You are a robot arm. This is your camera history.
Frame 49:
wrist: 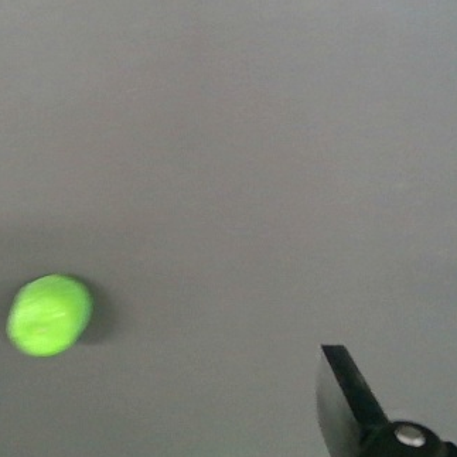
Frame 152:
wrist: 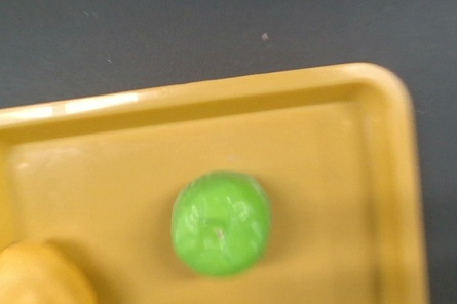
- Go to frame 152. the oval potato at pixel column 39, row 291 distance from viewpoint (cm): 27.2
